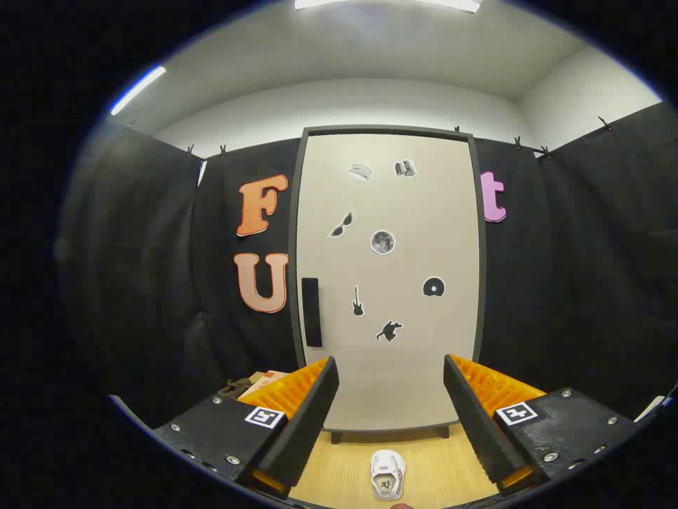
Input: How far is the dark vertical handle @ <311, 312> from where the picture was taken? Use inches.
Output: 15.8 in
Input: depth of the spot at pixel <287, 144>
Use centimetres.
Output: 110.7 cm
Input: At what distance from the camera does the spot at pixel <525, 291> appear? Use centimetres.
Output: 83.2 cm
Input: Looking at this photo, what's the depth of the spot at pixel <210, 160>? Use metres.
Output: 1.217 m
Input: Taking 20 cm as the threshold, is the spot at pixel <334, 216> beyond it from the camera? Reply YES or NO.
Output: YES
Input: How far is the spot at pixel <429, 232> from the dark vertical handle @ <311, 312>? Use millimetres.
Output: 266 mm
